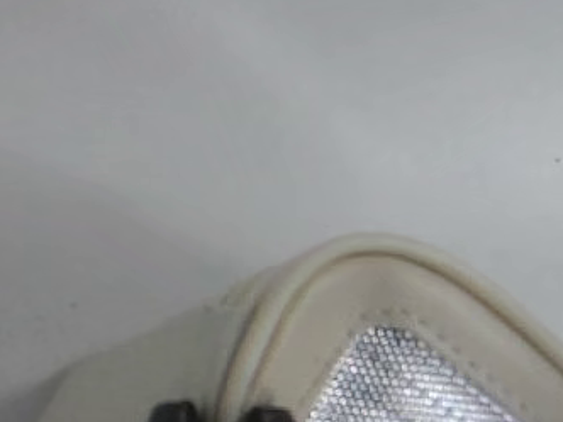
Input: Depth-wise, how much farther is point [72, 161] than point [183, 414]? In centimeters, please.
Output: 14
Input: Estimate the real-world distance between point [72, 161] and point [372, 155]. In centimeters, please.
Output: 11
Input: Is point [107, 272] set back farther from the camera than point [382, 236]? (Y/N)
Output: N
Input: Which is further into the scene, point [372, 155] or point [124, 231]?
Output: point [372, 155]
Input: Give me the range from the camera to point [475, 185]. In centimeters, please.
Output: 32
